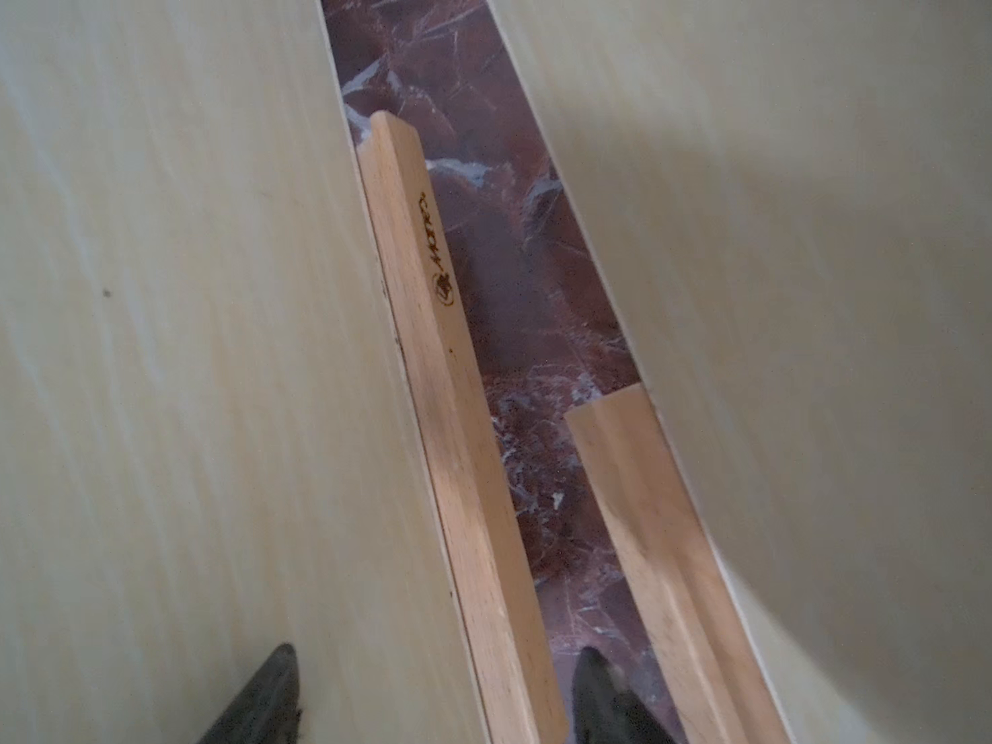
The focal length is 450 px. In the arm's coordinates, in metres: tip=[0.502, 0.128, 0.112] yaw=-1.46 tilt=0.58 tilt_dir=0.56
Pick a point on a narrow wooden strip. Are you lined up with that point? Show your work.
Narrow wooden strip: pixel (475, 508)
Where the gripper would land: (471, 601)
Offset right in the image: about 0.002 m
Offset up in the image: about 0.025 m
Image right, in the arm's axes = (cos(yaw), sin(yaw)) = (cos(-1.46), sin(-1.46)) = (0.111, -0.994)
Image up, in the arm's axes = (-sin(yaw), cos(yaw)) = (0.994, 0.111)
Move = offset right * image right + offset up * image up = 0.002 * (0.111, -0.994) + 0.025 * (0.994, 0.111) = (0.025, 0.001) m
New position = tip + move = (0.502, 0.128) + (0.025, 0.001) = (0.527, 0.129) m
Length of the move = sqrt(0.025^2 + 0.001^2) = 0.025 m
Lined up (within 0.02 m)? 0.025 >= 0.02, so no
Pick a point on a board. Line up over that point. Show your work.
Board: pixel (117, 489)
Where the gripper would land: (471, 601)
Offset right in the image: about -0.051 m
Offset up in the image: about 0.035 m
Image right, in the arm's axes = (cos(yaw), sin(yaw)) = (cos(-1.46), sin(-1.46)) = (0.111, -0.994)
Image up, in the arm's axes = (-sin(yaw), cos(yaw)) = (0.994, 0.111)
Move = offset right * image right + offset up * image up = -0.051 * (0.111, -0.994) + 0.035 * (0.994, 0.111) = (0.029, 0.055) m
New position = tip + move = (0.502, 0.128) + (0.029, 0.055) = (0.531, 0.183) m
Length of the move = sqrt(0.029^2 + 0.055^2) = 0.062 m
Lined up before moving (within 0.02 m)? 0.062 >= 0.02, so no
